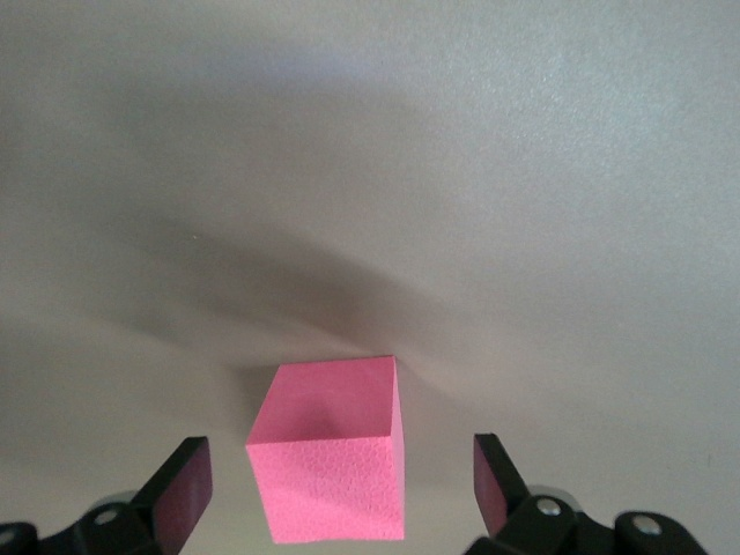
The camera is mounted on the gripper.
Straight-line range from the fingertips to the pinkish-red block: 0.6 inches.
